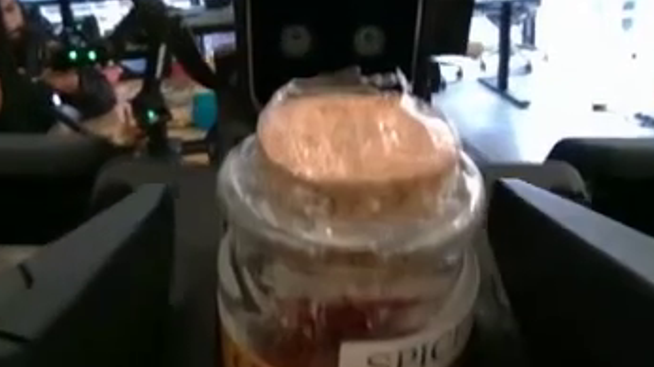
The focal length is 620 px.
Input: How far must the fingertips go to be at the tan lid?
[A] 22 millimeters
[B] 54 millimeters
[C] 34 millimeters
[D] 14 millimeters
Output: [C]
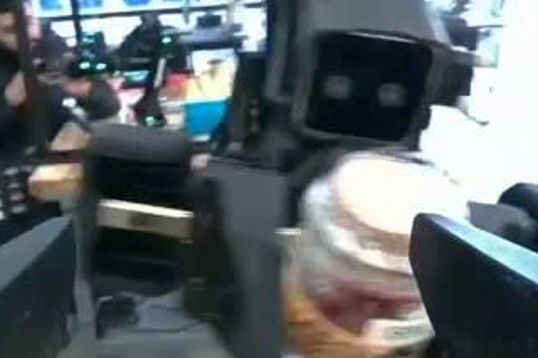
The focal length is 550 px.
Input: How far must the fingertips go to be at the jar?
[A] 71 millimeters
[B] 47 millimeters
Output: [B]
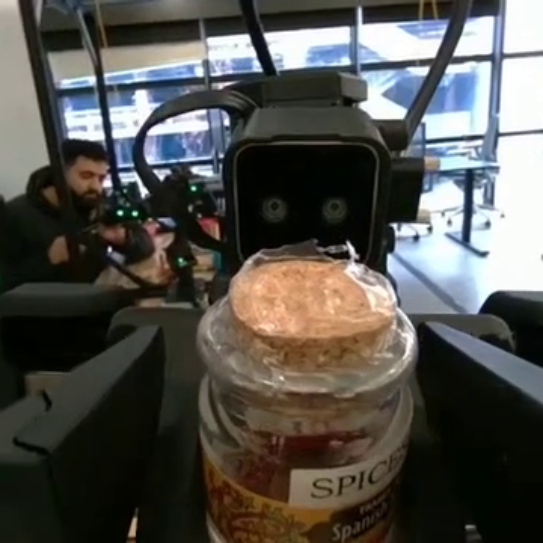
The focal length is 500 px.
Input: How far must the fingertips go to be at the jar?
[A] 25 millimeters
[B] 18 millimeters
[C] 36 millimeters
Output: [C]
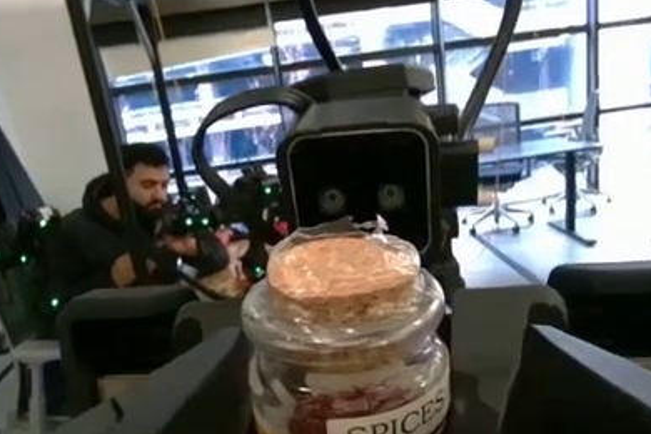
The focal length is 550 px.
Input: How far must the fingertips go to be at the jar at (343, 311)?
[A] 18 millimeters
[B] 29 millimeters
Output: [B]
